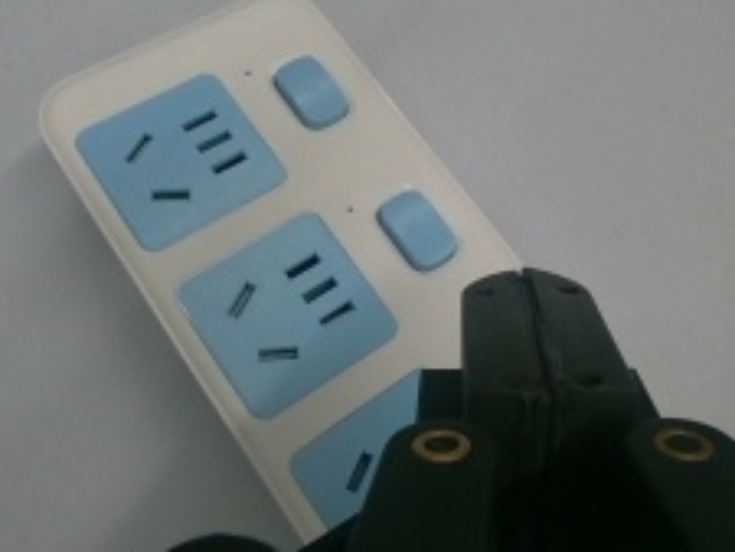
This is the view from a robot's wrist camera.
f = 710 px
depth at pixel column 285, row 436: 14.0 centimetres
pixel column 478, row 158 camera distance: 19.8 centimetres
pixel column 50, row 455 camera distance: 16.6 centimetres
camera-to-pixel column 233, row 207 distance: 15.8 centimetres
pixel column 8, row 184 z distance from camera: 19.0 centimetres
